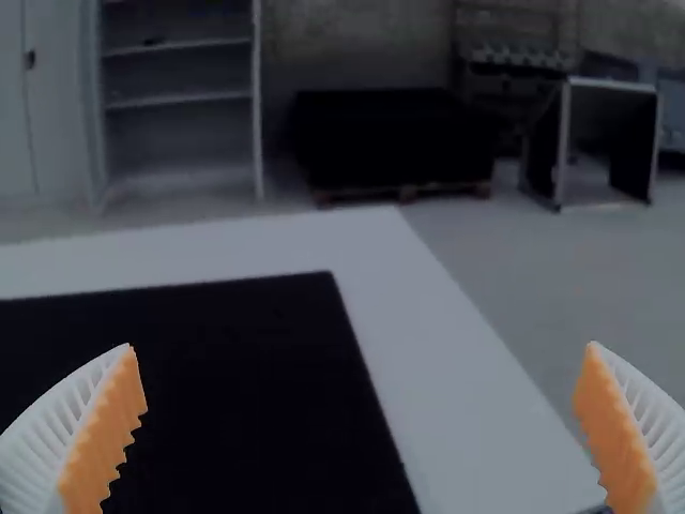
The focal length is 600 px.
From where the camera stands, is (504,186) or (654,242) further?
(504,186)

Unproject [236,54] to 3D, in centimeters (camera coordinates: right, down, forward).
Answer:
(-71.2, -133.1, 341.4)

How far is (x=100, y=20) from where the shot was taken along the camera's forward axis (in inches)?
114.18

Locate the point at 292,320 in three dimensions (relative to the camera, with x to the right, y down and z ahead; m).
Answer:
(-0.073, 0.067, 0.751)

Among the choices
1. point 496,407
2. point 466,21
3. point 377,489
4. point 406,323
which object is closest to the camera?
point 377,489

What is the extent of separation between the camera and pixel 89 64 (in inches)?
114.74

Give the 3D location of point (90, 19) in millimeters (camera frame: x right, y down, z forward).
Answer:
(-1490, -1423, 2789)

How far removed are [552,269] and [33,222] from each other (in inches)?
110.04

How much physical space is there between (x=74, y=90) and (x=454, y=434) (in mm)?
3198

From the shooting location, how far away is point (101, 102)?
10.137 feet

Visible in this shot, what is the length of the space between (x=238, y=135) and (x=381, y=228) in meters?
2.874

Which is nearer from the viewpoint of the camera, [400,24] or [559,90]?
[559,90]

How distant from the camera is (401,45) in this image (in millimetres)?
3755

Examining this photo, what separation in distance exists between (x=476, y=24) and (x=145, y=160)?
241.5cm

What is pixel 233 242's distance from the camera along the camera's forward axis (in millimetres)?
1001

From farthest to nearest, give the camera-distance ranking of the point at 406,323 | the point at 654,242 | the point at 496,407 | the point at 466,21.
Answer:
the point at 466,21
the point at 654,242
the point at 406,323
the point at 496,407

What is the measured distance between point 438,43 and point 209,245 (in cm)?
328.7

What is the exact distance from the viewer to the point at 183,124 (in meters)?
3.610

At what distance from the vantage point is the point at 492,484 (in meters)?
0.504

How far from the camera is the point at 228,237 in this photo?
1.018 meters

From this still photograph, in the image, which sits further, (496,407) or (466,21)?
(466,21)

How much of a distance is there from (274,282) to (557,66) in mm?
3493

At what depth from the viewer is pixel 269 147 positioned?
12.890 ft
